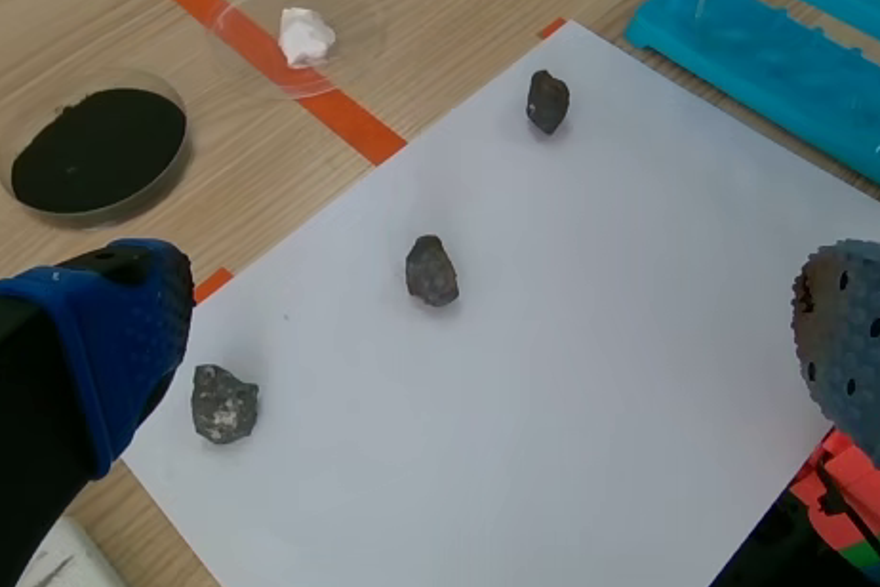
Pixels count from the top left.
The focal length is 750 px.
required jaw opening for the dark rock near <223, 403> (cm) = 2.3
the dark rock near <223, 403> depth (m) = 0.269
